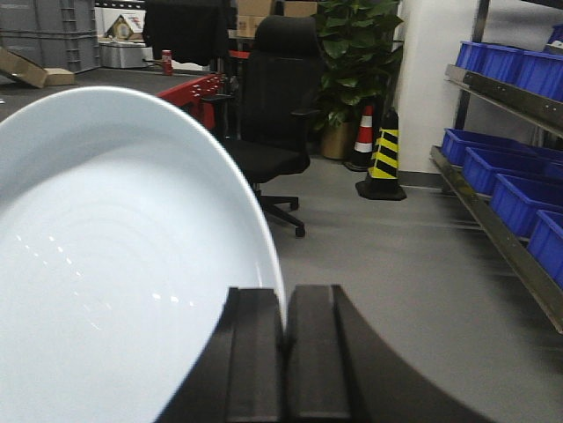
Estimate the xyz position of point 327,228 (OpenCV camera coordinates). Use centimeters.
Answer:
(26.3, 18.0, 246.4)

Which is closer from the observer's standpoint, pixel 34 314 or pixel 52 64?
pixel 34 314

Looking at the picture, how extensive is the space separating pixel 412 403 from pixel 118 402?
0.129 meters

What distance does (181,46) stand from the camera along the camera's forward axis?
2.579 m

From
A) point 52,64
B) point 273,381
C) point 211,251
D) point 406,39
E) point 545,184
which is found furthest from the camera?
point 406,39

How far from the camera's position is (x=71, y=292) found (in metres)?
0.173

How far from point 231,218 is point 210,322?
38mm

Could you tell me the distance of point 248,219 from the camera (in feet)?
0.501

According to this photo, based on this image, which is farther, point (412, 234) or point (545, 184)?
point (412, 234)

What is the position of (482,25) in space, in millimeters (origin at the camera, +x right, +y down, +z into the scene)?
(1176, -1003, 2569)

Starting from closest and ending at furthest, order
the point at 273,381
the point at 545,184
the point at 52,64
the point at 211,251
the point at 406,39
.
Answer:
the point at 273,381 → the point at 211,251 → the point at 545,184 → the point at 52,64 → the point at 406,39

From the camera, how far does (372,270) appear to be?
2.085 meters

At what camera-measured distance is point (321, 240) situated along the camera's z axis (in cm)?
233.5

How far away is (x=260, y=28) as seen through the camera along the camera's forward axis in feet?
7.690

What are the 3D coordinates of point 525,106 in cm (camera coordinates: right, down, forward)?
(94.9, -35.2, 170.8)

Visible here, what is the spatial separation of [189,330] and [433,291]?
1971 millimetres

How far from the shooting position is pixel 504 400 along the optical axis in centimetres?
141.9

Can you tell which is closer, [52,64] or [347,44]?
[52,64]

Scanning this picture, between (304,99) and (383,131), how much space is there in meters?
0.716

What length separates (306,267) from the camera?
6.852 feet

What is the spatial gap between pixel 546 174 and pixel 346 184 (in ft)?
4.058

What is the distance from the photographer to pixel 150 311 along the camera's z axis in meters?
0.164

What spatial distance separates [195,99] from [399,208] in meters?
1.409
